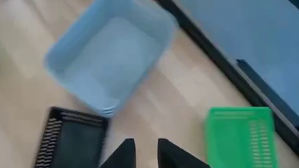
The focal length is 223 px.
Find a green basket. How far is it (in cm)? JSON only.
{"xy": [243, 150], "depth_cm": 43.3}
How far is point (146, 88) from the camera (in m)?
0.467
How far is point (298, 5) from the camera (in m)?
1.390
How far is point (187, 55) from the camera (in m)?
0.486
